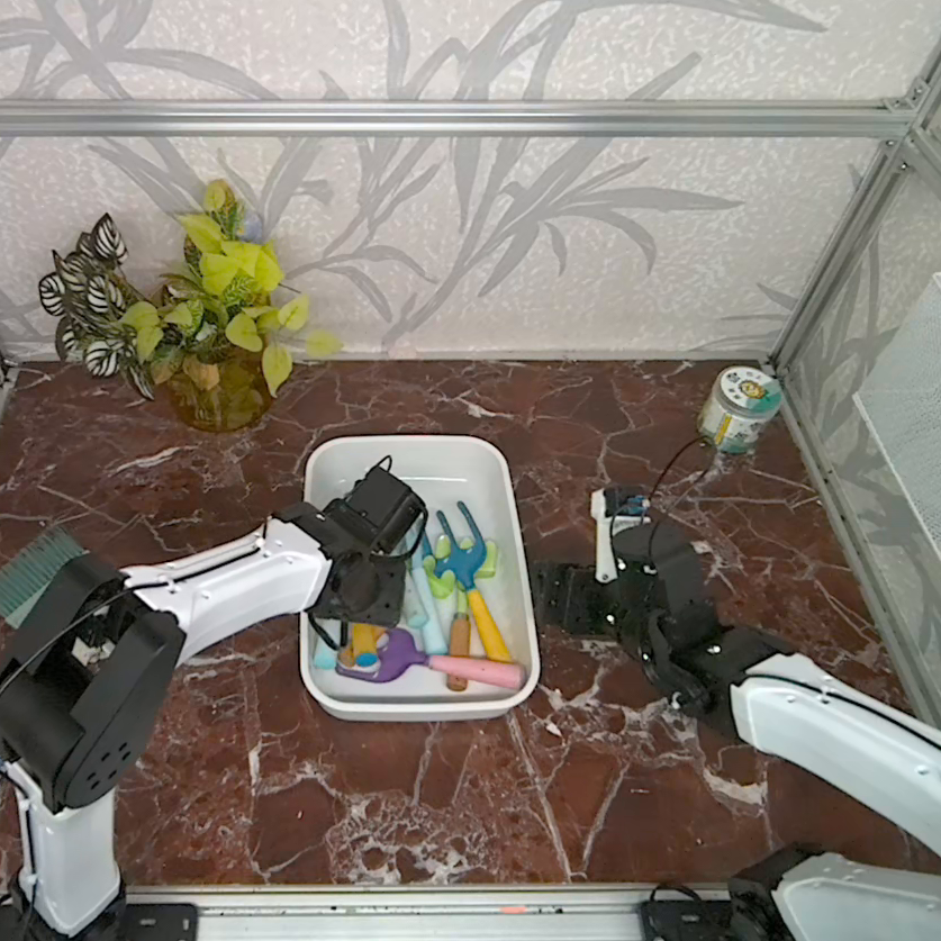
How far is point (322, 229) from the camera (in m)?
1.106
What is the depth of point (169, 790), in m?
0.845
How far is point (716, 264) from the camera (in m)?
1.158
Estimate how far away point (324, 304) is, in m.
1.204
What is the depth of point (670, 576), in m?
0.660
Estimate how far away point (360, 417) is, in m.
1.166
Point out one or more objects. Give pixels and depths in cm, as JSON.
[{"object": "green rake wooden handle", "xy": [444, 579], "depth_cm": 97.1}, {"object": "potted plant amber vase", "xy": [210, 343], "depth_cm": 101.5}]
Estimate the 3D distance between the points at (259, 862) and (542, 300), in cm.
81.4
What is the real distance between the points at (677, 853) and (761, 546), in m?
0.399
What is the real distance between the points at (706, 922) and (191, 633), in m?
0.581
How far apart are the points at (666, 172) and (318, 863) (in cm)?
89.6
